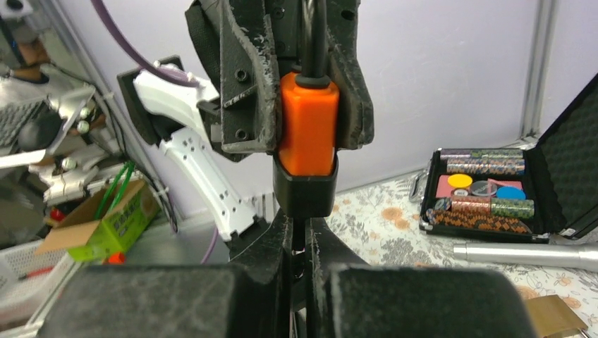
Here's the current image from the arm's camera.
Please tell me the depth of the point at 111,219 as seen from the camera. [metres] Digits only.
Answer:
0.744
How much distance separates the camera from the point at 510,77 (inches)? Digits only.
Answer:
30.8
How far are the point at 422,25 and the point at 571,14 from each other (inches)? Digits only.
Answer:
12.5
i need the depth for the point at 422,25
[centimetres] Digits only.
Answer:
69.4
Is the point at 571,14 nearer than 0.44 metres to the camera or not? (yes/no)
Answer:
No.
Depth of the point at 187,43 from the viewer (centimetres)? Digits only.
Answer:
64.9
